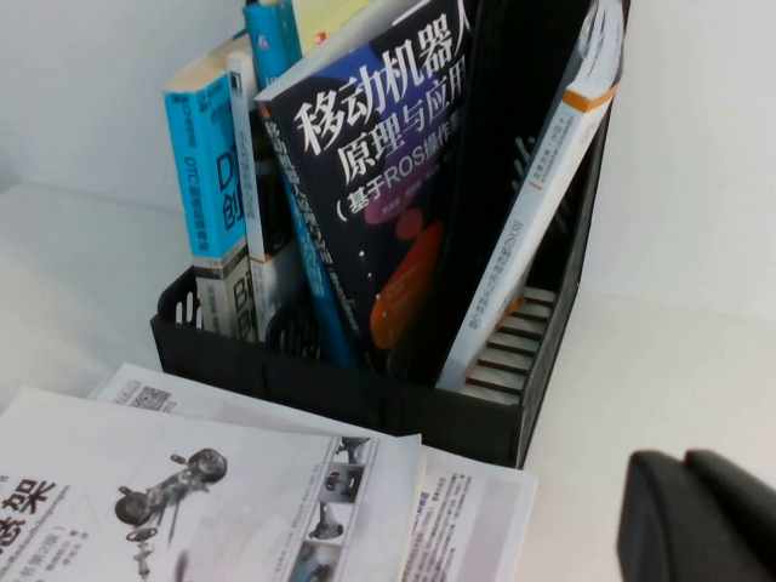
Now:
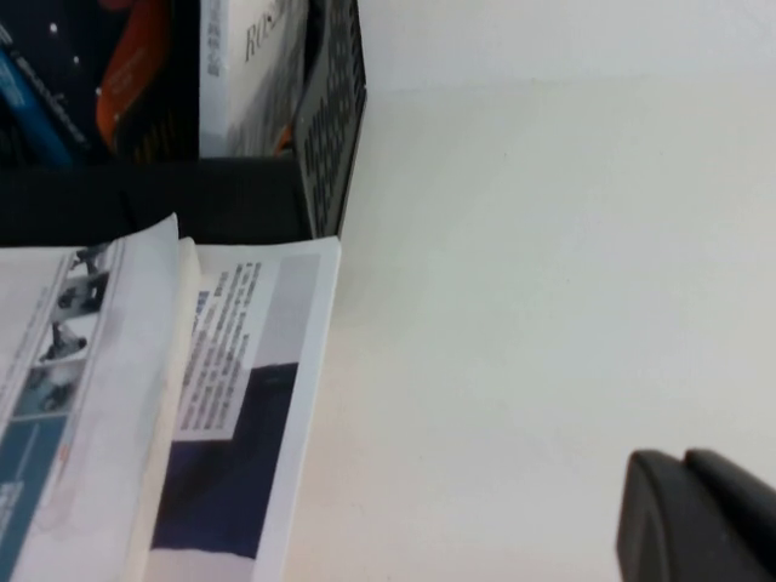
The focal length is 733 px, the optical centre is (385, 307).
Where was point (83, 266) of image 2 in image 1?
[345, 453]
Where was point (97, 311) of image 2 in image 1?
[353, 502]
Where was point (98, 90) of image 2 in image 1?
[378, 295]
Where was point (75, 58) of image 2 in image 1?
[369, 274]
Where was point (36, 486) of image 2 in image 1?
out of view
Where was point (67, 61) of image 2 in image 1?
[363, 277]
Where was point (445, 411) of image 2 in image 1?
out of view
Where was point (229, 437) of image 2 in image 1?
out of view
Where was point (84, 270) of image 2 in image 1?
[346, 458]
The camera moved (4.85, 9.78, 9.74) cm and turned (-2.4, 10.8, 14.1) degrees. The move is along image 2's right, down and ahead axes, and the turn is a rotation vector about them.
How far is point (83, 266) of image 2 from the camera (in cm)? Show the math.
In image 1: (345, 453)
Lens distortion: small
Without the rotation = (345, 453) rotated by (2.4, -10.8, -14.1) degrees = (240, 447)
Shift in y = 447 - 266 = 181 px
Pixels from centre = 447 - 307 = 140 px
Depth = (focal length * move down - pixels from centre * move ahead) / shift = (733 * 9.78 - 140 * 9.74) / 181 = (7168.74 - 1363.6) / 181 = 5805.14 / 181 = 32.1 cm
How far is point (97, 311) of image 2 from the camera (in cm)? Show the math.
In image 1: (353, 502)
Lens distortion: small
Without the rotation = (353, 502) rotated by (2.4, -10.8, -14.1) degrees = (260, 492)
Shift in y = 492 - 311 = 181 px
Pixels from centre = 492 - 307 = 185 px
Depth = (focal length * move down - pixels from centre * move ahead) / shift = (733 * 9.78 - 185 * 9.74) / 181 = (7168.74 - 1801.9) / 181 = 5366.84 / 181 = 29.7 cm
